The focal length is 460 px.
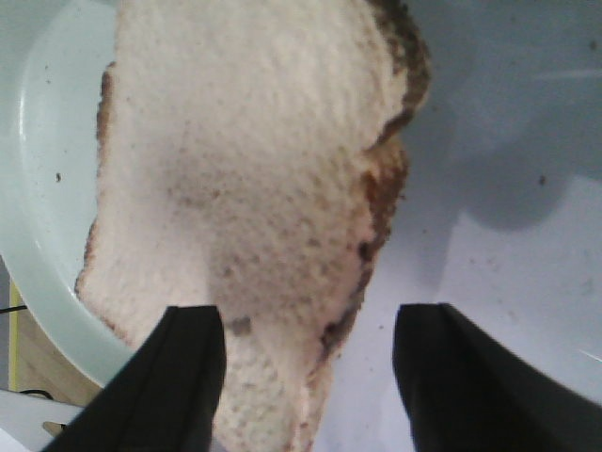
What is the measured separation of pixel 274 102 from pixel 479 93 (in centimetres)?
5.7

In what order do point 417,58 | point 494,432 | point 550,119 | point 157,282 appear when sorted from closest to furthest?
point 494,432 → point 417,58 → point 550,119 → point 157,282

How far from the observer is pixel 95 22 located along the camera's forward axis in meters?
0.192

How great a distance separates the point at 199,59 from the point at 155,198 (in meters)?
0.046

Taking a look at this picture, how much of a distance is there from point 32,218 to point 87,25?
0.345 ft

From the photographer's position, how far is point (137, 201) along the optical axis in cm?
15.1

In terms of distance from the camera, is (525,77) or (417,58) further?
(525,77)

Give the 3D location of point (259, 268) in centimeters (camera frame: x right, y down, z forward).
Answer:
(-1.1, 1.5, 12.7)

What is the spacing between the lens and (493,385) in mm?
79

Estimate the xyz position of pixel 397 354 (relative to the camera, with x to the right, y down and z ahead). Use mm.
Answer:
(24, 33, 112)

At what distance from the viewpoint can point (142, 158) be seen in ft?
0.479

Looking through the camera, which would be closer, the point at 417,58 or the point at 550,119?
the point at 417,58

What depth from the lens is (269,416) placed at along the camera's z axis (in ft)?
0.438

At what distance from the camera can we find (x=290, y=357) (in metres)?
0.126

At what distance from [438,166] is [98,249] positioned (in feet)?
0.398

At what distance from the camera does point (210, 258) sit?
137mm

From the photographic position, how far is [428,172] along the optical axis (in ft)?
0.454

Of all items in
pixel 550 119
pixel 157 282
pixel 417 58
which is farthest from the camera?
pixel 157 282

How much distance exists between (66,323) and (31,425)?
24.8cm

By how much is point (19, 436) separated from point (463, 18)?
0.463 meters

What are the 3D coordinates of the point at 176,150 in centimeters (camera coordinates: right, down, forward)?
(-3.6, -1.9, 13.6)

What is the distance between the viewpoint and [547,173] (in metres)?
0.122
